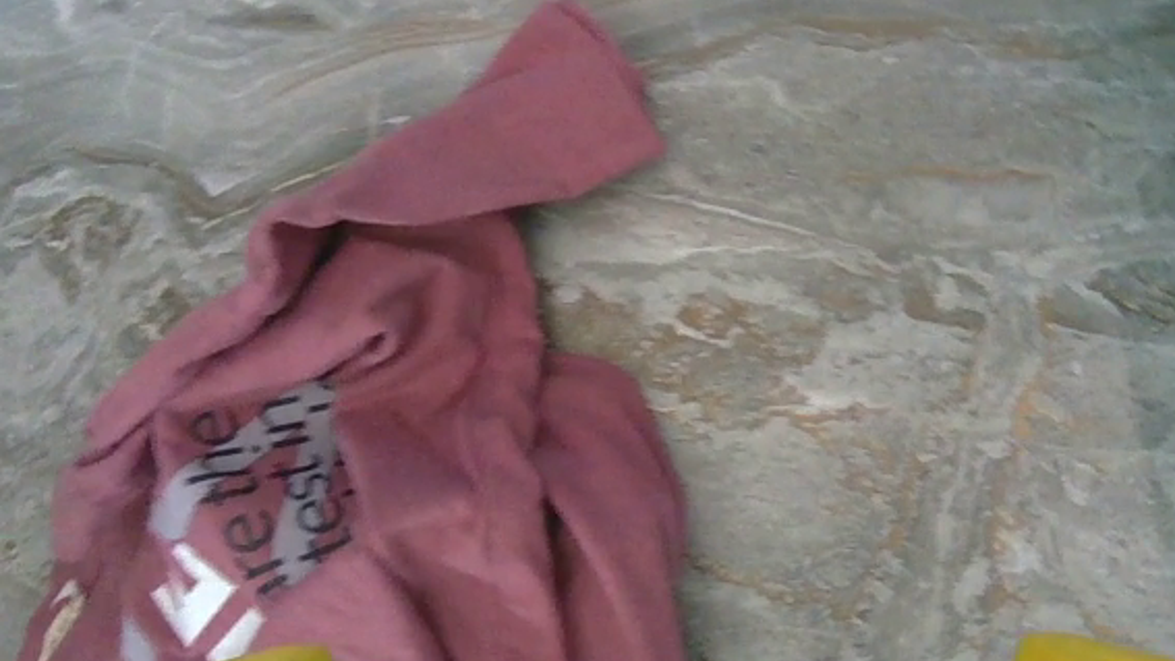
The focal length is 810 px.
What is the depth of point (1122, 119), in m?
0.25
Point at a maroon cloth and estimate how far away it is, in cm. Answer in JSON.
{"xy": [353, 461], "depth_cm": 24.2}
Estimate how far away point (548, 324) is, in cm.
28.9
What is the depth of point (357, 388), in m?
0.26
